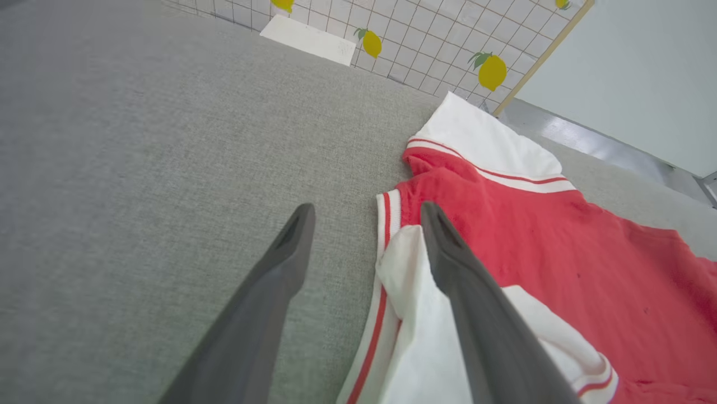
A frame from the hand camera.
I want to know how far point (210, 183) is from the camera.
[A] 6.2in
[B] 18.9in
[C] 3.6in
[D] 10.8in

A

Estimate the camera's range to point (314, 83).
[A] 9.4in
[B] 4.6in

A

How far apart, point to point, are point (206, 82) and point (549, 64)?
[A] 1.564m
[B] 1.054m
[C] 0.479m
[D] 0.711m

B

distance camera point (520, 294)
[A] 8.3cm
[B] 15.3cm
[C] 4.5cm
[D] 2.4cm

B

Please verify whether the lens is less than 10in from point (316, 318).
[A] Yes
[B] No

A

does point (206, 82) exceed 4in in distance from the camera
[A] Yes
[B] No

A

